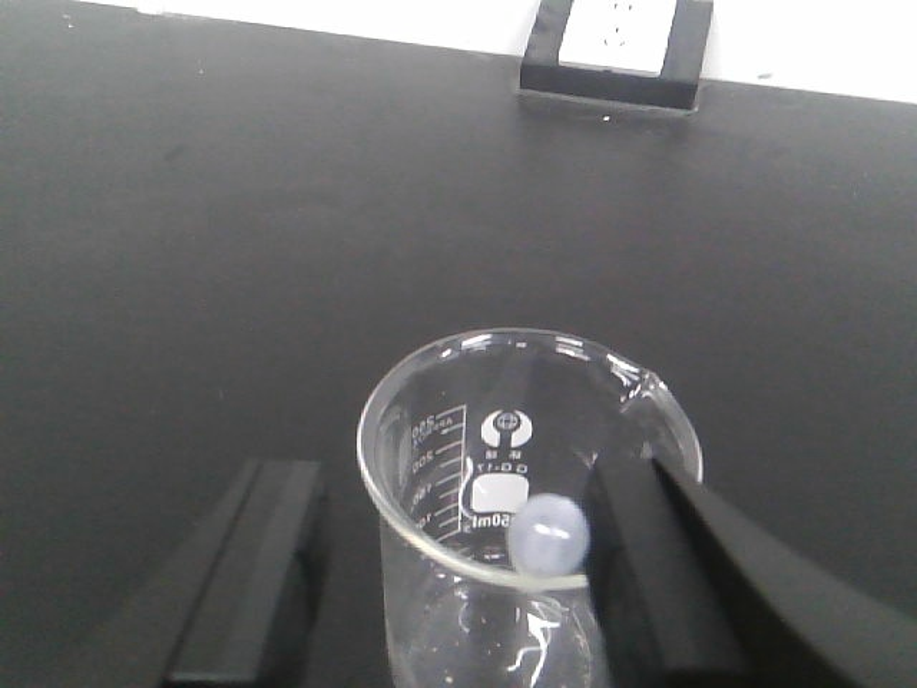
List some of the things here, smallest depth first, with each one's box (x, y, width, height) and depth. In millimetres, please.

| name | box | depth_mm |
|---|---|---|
| white ball | [507, 493, 83, 83] | 106 |
| clear glass beaker | [358, 328, 344, 360] | 198 |

